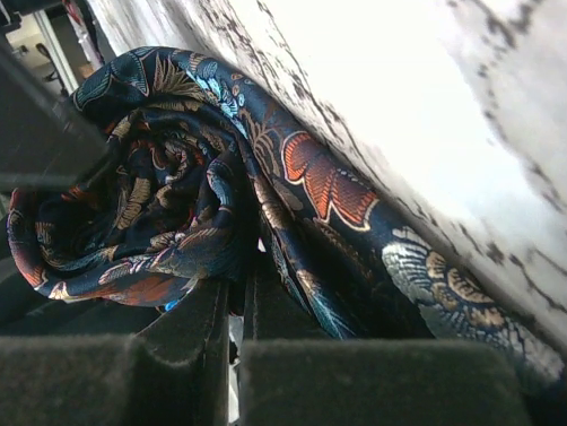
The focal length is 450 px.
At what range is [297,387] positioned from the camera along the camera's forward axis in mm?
32

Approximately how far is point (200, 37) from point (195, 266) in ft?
0.209

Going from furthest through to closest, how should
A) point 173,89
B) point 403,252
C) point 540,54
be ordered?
point 173,89 → point 403,252 → point 540,54

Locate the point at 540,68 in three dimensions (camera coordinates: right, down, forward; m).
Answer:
(0.021, -0.012, 0.038)

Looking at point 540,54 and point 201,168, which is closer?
point 540,54

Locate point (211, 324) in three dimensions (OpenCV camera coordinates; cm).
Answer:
(-1.4, 2.2, 8.6)

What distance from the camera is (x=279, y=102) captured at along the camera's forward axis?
0.304ft

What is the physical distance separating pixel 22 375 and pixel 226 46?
9.1 centimetres

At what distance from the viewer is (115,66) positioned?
12.5 cm

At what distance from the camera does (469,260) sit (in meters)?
0.060

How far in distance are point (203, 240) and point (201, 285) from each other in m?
0.012

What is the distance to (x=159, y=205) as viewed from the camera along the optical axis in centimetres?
13.1

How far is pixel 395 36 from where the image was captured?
51 millimetres

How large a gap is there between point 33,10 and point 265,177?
0.539m

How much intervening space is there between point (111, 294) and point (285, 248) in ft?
0.183

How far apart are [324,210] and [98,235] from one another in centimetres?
8.5

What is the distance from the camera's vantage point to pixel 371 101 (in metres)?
0.062

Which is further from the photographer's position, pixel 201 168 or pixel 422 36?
pixel 201 168

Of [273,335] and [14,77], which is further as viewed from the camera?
[14,77]

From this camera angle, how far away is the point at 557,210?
0.043 metres

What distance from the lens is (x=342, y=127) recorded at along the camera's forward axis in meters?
0.073

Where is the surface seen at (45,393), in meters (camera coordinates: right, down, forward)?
(-0.017, 0.013, 0.031)

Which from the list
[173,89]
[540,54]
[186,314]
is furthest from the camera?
[173,89]
